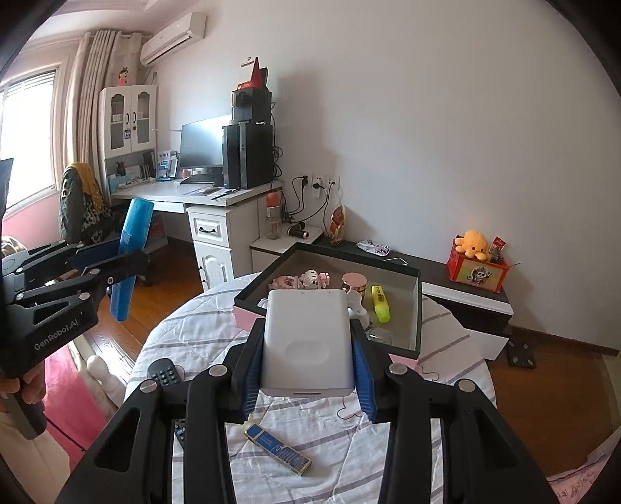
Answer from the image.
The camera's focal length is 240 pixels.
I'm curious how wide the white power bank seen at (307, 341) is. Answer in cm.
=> 3.7 centimetres
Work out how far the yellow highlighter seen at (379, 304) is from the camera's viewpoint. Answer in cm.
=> 40.4 centimetres
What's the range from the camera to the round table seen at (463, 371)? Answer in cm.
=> 28.3 centimetres
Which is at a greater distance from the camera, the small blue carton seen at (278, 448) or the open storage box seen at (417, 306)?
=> the open storage box
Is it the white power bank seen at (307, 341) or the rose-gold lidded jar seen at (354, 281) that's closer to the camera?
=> the white power bank
